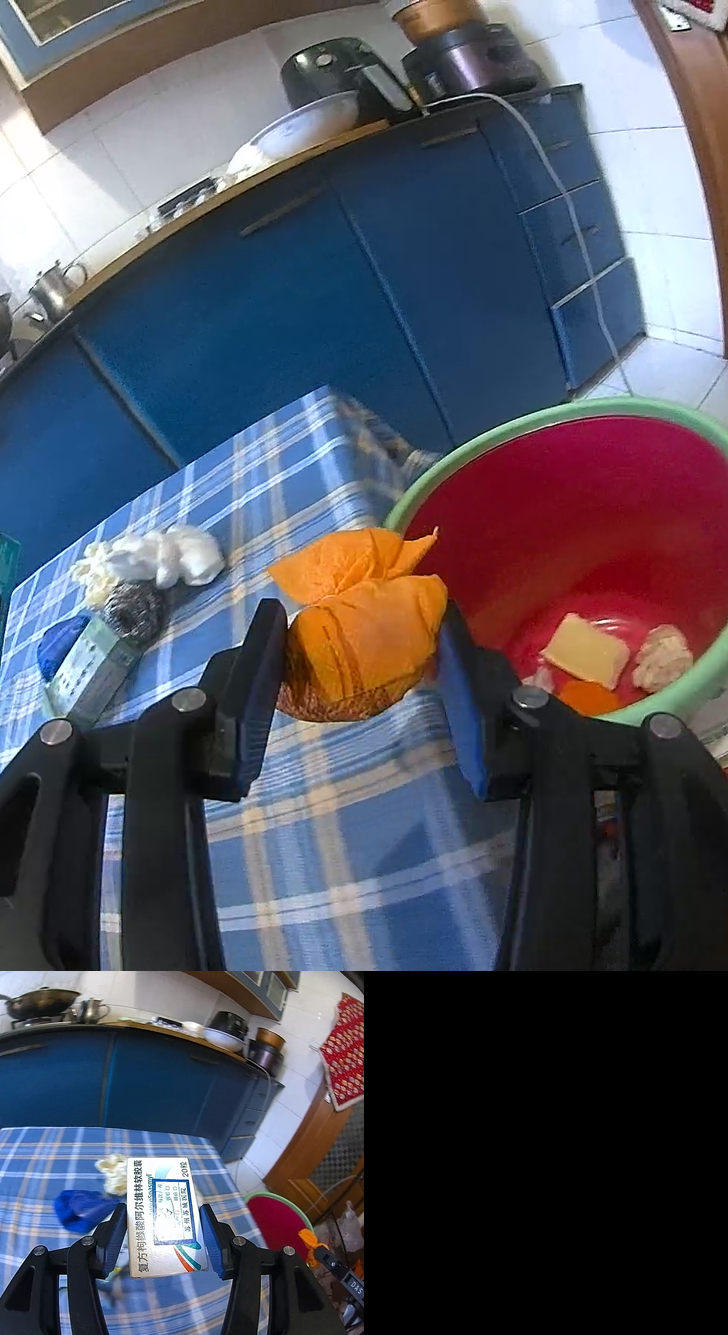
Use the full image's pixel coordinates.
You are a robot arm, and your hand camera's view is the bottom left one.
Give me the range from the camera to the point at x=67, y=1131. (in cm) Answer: roughly 32.4 cm
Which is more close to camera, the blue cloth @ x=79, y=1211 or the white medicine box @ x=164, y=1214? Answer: the white medicine box
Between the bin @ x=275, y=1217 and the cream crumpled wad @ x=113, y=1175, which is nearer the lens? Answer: the cream crumpled wad
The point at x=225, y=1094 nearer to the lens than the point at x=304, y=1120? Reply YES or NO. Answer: YES
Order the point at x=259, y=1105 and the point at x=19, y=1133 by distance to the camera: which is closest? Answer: the point at x=19, y=1133
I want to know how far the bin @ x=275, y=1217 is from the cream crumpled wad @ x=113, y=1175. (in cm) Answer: roughly 45.6 cm
